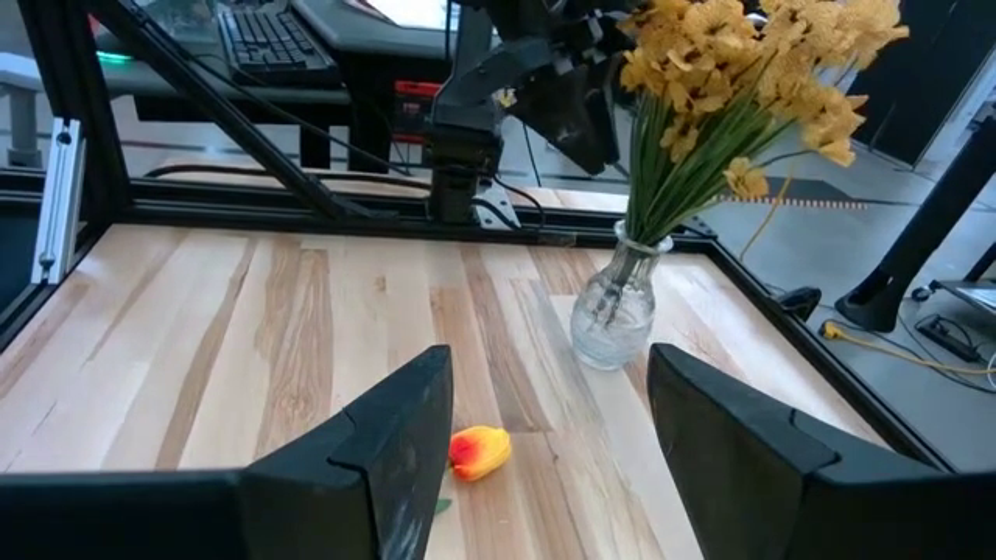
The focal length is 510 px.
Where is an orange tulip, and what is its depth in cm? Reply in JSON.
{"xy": [478, 444], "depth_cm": 35.0}
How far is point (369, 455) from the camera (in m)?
0.061
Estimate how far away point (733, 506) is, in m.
0.073
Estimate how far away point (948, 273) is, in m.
2.813
